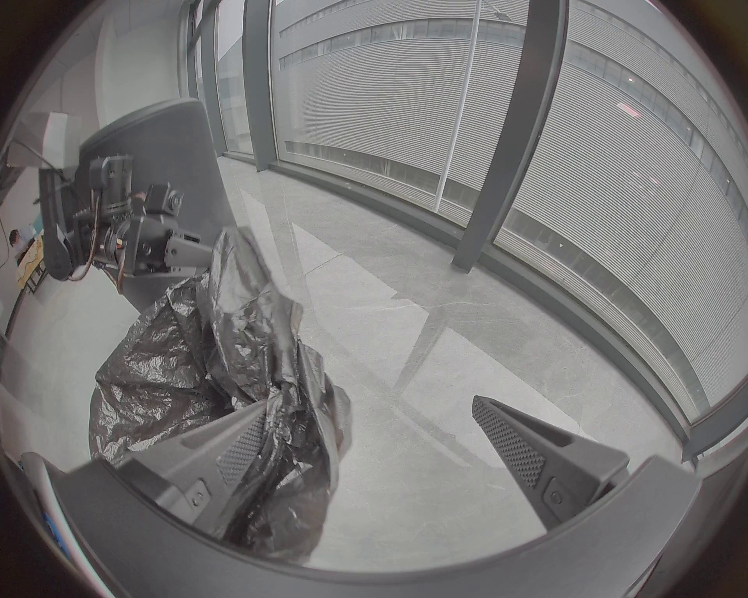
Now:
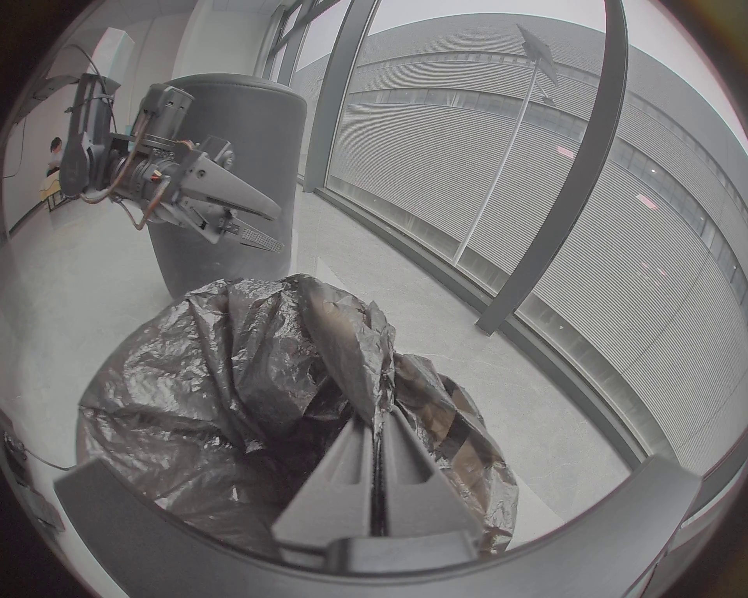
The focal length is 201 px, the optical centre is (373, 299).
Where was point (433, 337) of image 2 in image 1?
[405, 287]
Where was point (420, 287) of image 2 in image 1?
[388, 237]
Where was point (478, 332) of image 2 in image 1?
[455, 271]
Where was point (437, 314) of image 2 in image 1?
[408, 262]
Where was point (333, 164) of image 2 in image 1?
[283, 135]
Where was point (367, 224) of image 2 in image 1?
[327, 186]
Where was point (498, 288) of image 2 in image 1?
[471, 220]
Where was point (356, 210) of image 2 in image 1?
[313, 174]
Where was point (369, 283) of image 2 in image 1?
[333, 247]
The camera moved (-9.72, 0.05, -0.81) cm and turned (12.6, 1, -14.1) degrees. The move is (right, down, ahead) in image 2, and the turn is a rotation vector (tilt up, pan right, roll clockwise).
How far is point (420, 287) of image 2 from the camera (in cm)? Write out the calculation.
Same point in image 1: (388, 237)
Lens distortion: small
Corrected for the turn = (388, 237) rotated by (-12.6, -1, 14.1) degrees = (393, 287)
Disparity in x = 393 - 420 = -27 px
Pixels from centre = 393 - 373 = 20 px
Depth = (focal length * move right - pixels from centre * move ahead) / disparity = (201 * (-9.72) - 20 * (-0.81)) / (-27) = (-1953.72 - (-16.2)) / (-27) = -1937.52 / (-27) = 71.8 cm
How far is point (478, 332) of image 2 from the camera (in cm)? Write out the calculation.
Same point in image 1: (455, 271)
Lens distortion: too large to triangulate
Depth by eye: about 59.5 cm
